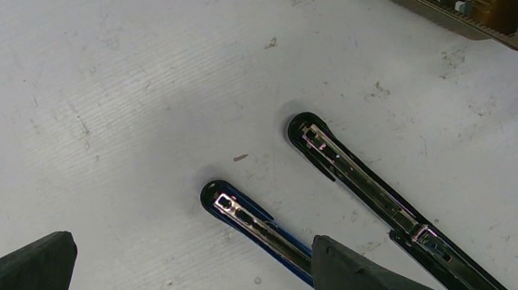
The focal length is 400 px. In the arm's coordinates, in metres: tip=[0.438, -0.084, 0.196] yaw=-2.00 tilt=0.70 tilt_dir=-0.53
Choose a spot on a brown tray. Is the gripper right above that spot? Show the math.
Brown tray: at (513, 14)
Going straight down, the gripper lands at: (183, 173)
Gap right in the image ≈ 0.227 m
Gap up in the image ≈ 0.116 m
Image right, in the arm's axes = (cos(yaw), sin(yaw)) = (cos(-2.00), sin(-2.00)) = (-0.416, -0.909)
Image up, in the arm's axes = (-sin(yaw), cos(yaw)) = (0.909, -0.416)
Move = gap right * image right + gap up * image up = 0.227 * (-0.416, -0.909) + 0.116 * (0.909, -0.416) = (0.011, -0.255) m
Target = tip + move = (0.438, -0.084) + (0.011, -0.255) = (0.449, -0.339) m
Length of the move = sqrt(0.011^2 + (-0.255)^2) = 0.255 m
Lined up (within 0.02 m)? 0.255 >= 0.02, so no
